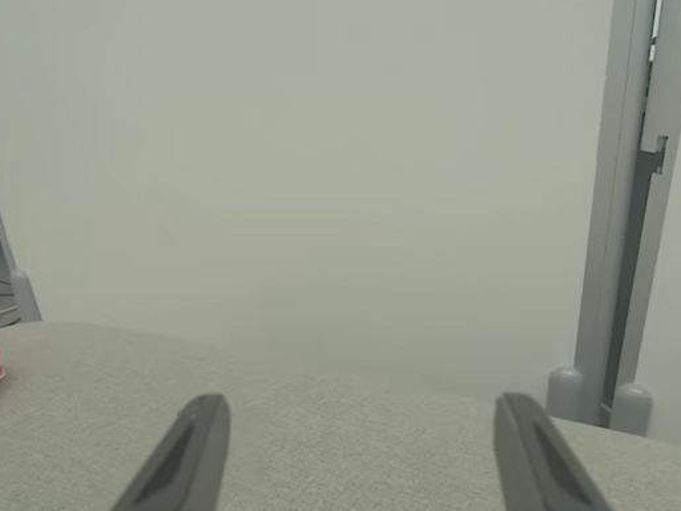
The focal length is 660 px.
From where the picture was taken, the spot at pixel column 446, row 478 is about 14.6 inches away.
From the viewpoint of this photo, the spot at pixel column 246, row 454 is 15.9 inches away.
From the camera's viewpoint, the closer of the spot at pixel column 81, row 128 and the spot at pixel column 335, row 487 is the spot at pixel column 335, row 487.
The spot at pixel column 192, row 509 appears at a camera distance of 3.1 inches.
The spot at pixel column 256, row 32 lies at roughly 31.9 inches from the camera.
